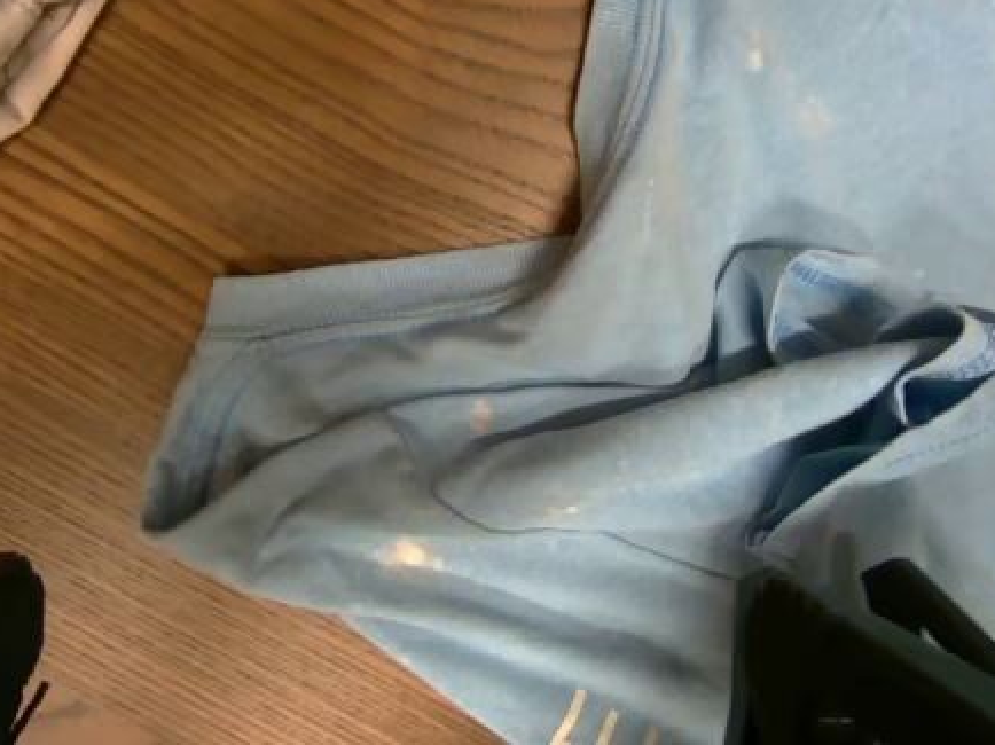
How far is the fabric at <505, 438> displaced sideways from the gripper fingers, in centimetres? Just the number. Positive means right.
3.3
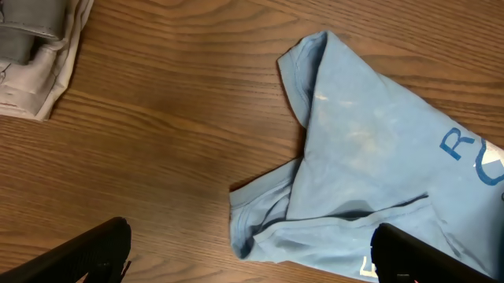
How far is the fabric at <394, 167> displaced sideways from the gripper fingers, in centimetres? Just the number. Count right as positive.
14.7
